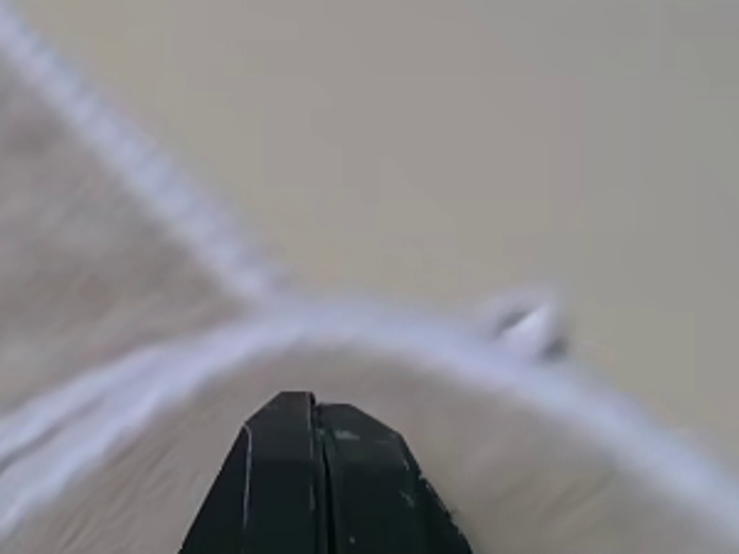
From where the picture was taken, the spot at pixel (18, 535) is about 13.6 cm away.
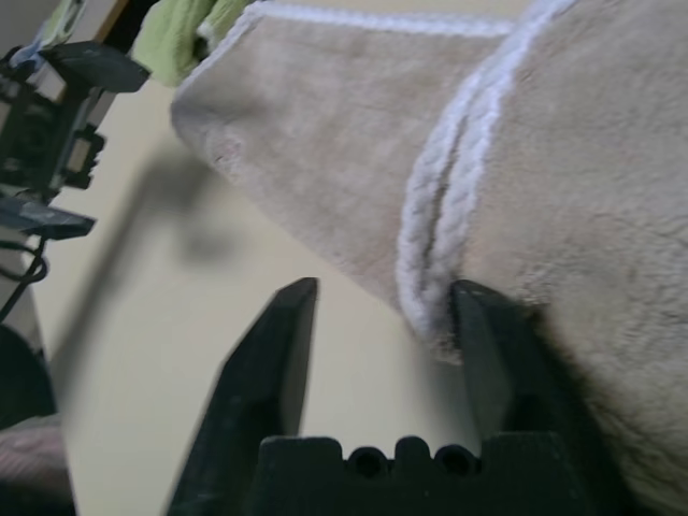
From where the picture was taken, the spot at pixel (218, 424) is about 7.1 cm away.
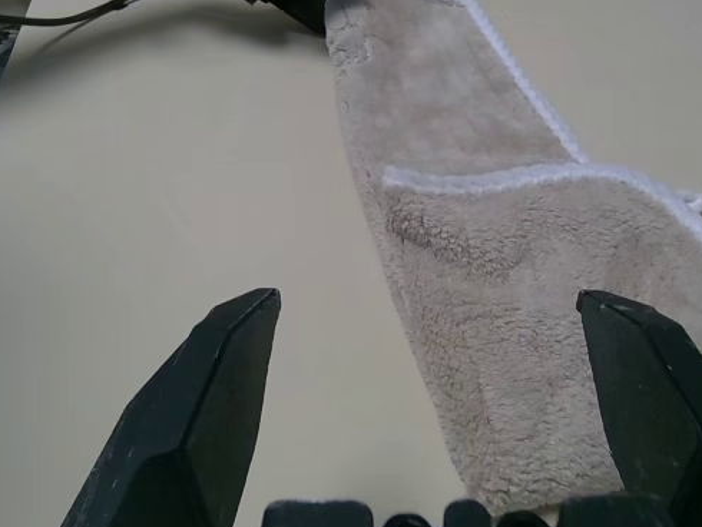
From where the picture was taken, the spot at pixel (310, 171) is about 29.4 cm away.
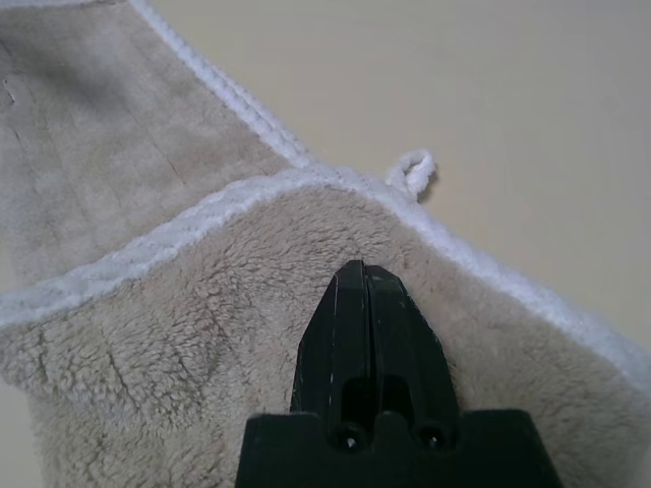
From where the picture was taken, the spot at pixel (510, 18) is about 26.6 cm away.
